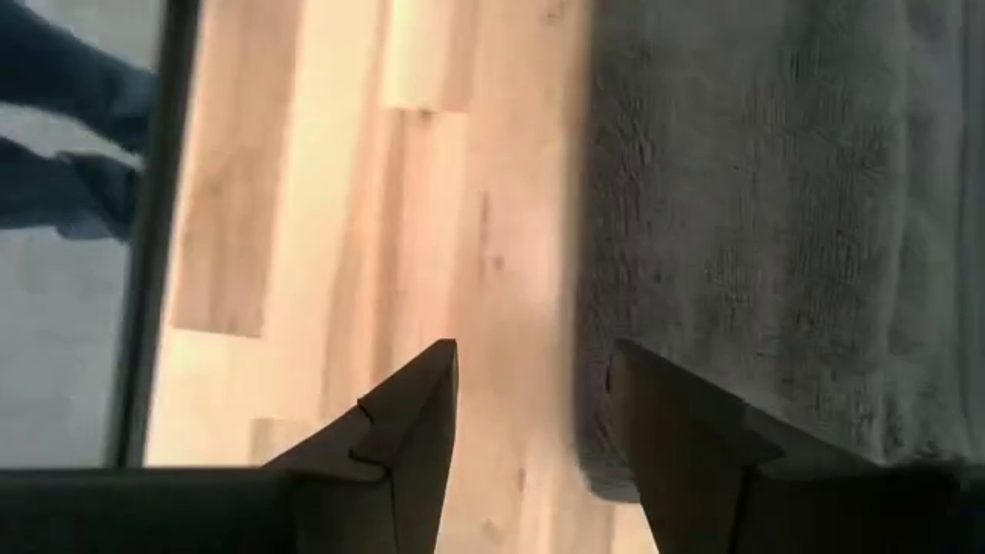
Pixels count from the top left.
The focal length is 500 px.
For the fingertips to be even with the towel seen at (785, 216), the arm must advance 132 millimeters.
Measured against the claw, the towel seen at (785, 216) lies right.
